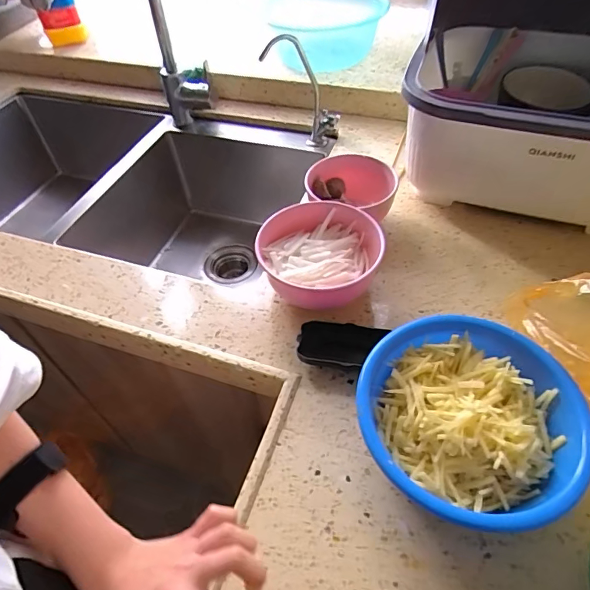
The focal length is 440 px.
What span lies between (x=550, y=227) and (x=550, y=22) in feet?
1.030

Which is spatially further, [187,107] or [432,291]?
[187,107]

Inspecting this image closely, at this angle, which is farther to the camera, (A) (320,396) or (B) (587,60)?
(B) (587,60)

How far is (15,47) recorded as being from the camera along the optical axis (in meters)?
1.096

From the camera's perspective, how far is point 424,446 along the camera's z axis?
40.3 cm

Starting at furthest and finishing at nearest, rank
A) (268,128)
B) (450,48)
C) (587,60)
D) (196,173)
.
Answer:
(196,173)
(268,128)
(450,48)
(587,60)

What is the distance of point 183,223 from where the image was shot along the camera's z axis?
107.4 centimetres

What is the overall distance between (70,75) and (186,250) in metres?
0.527

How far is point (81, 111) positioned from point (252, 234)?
0.506 m

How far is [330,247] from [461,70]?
437 millimetres

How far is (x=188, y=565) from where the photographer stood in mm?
314

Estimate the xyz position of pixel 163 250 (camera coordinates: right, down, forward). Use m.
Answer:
(-0.292, -0.099, 0.982)

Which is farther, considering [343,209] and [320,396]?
[343,209]

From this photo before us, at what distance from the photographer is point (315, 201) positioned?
587 millimetres

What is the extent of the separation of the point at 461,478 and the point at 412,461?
4.3 cm

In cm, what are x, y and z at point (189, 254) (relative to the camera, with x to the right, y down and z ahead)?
(-23.3, -8.9, 97.4)

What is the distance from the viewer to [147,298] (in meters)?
0.587

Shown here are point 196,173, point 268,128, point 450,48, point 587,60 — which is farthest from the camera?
point 196,173

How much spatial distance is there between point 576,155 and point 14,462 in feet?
2.107

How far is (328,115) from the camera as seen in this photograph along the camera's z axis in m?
0.809

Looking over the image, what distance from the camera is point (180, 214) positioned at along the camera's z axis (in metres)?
1.059

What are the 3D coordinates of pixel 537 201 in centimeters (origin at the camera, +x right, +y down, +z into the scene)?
(32.9, -12.7, 59.7)

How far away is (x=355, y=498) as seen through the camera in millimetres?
412
